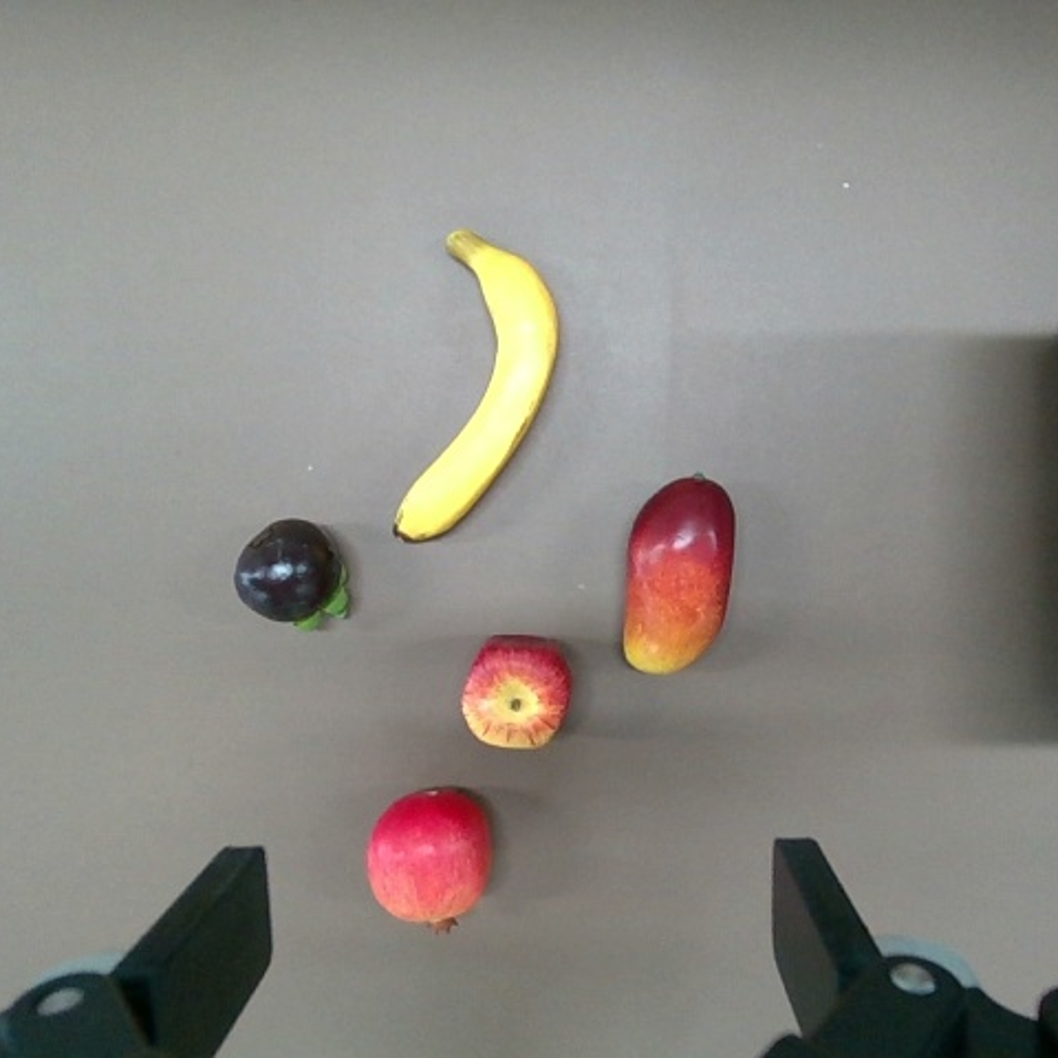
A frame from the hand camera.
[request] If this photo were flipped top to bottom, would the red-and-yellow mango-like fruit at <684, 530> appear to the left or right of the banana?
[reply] Right.
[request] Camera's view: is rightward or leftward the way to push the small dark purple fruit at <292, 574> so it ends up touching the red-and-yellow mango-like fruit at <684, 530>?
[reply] Rightward.
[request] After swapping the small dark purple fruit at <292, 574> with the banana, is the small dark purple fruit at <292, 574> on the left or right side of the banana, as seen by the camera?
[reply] Right.
